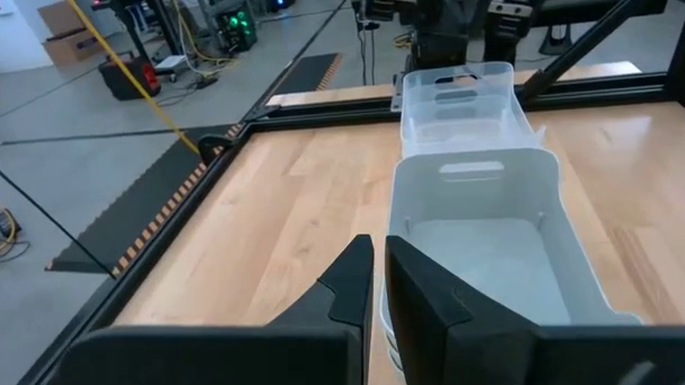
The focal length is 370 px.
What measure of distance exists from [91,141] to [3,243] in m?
1.215

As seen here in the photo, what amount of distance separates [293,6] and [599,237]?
6.025 metres

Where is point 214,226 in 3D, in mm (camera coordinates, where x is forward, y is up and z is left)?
(521, -48, 182)

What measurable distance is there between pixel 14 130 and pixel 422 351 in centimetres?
487.6

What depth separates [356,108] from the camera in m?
0.707

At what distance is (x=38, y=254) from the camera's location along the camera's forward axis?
6.284 feet

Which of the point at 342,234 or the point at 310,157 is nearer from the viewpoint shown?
the point at 342,234

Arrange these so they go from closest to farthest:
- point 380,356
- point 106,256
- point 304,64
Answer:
point 380,356 < point 106,256 < point 304,64

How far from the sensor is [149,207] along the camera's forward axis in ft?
6.769

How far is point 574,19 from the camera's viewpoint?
0.854m

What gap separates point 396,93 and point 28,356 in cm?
169.8

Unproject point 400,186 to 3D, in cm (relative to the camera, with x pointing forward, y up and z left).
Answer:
(34.1, 0.5, -5.4)

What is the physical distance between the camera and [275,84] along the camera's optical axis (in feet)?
10.470

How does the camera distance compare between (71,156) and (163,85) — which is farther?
(163,85)

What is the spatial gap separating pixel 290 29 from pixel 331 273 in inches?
204.47

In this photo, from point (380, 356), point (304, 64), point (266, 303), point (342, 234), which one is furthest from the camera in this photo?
point (304, 64)

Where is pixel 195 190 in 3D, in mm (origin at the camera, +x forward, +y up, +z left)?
(578, 4, 232)

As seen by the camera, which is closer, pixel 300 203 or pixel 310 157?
pixel 300 203

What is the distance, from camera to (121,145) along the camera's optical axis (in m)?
2.835

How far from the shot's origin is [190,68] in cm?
385.2

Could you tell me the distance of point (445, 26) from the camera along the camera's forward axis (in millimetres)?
378

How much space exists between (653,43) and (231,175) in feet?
9.758

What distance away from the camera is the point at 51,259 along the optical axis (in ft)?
6.132
